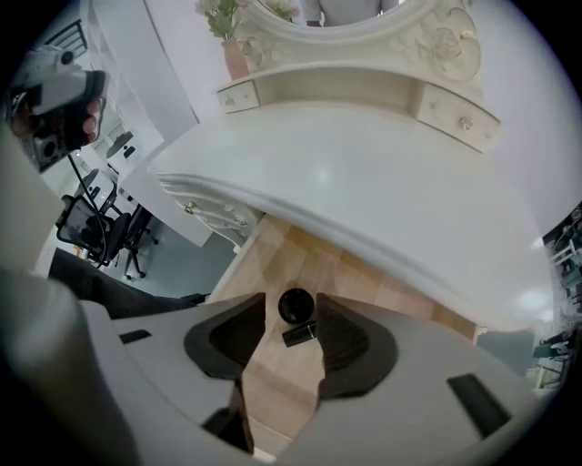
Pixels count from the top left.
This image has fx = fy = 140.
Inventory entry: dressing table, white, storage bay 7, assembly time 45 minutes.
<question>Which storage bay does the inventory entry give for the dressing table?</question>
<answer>Storage bay 7.</answer>
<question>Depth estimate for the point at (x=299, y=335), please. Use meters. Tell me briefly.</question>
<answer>The point at (x=299, y=335) sits about 0.138 meters away.</answer>
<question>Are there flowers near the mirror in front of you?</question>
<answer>Yes, there are.</answer>
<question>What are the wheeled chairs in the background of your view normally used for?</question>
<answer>They are normally used for sitting on while working at a desk.</answer>
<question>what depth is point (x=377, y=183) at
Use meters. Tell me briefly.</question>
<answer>That's 0.095 meters.</answer>
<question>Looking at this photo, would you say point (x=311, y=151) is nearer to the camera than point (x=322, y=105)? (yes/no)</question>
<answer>Yes.</answer>
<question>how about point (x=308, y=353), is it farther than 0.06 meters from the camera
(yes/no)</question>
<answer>Yes.</answer>
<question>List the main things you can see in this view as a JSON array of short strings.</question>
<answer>["white dressing table", "open drawer", "mirror", "flowers in a pink vase", "round black object", "small black rectangular object", "gripper jaws", "office chairs", "hand holding a device"]</answer>
